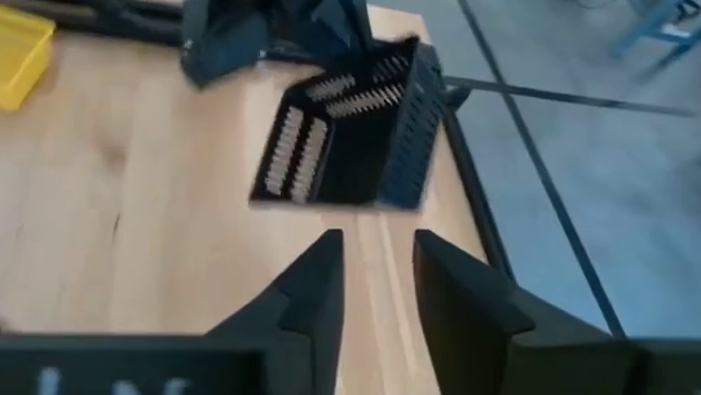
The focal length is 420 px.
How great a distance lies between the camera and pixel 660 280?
2199 millimetres

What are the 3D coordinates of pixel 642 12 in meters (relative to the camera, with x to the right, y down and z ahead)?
(2.500, -1.590, 3.581)

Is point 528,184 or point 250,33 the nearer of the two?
point 250,33

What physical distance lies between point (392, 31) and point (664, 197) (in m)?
2.567

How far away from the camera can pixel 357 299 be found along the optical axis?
1.671ft

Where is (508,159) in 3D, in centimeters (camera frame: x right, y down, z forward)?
(83.0, -19.9, 220.5)

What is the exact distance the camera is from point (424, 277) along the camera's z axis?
8.8 cm

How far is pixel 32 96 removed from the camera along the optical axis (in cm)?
47.7

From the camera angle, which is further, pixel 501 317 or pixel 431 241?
pixel 431 241

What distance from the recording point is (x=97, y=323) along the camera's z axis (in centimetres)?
39.4

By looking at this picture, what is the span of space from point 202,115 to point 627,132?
303.2 centimetres

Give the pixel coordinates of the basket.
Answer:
[352, 140]

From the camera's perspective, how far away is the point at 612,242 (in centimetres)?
219.6

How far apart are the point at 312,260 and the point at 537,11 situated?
12.123 feet

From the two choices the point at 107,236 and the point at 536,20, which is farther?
the point at 536,20

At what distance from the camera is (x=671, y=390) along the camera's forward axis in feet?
0.118

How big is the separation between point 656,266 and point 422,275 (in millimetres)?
2698

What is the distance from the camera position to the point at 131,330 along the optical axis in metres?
0.401
